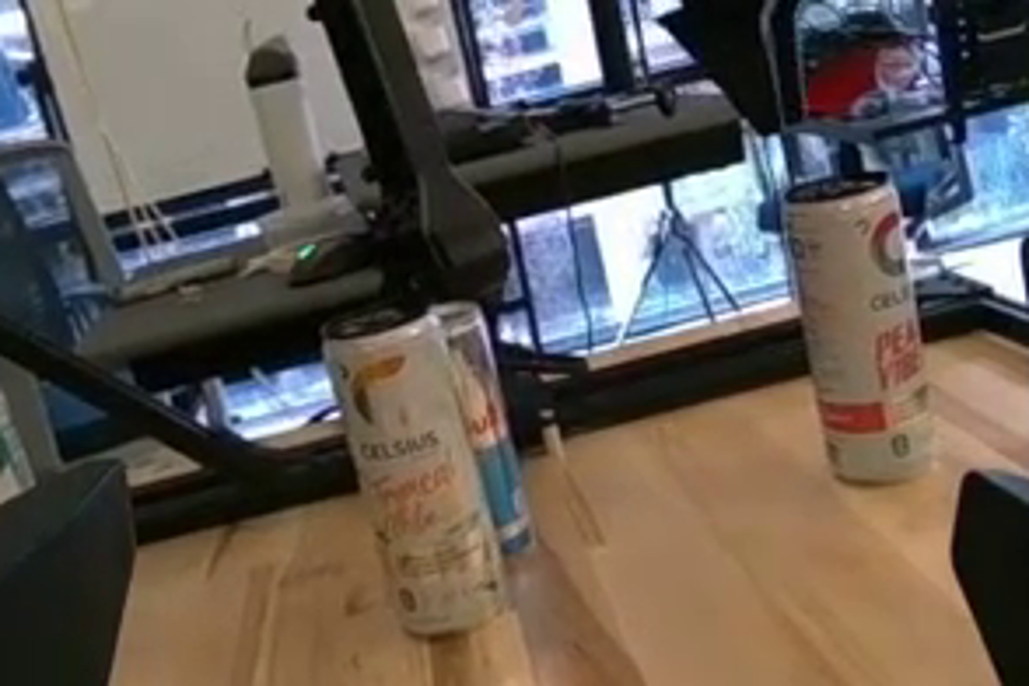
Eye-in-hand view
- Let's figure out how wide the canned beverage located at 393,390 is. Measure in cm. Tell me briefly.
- Approximately 5.5 cm.
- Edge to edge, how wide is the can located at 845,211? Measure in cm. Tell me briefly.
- Close to 5.5 cm.
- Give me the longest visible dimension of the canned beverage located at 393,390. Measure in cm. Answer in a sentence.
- I make the canned beverage located at 393,390 about 16.0 cm.
